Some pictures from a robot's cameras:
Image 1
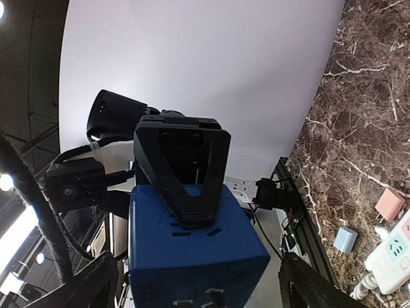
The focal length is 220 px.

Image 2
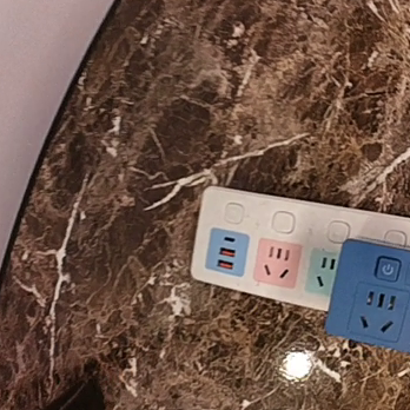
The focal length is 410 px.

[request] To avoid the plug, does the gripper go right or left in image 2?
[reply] left
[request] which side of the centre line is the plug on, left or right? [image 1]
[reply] right
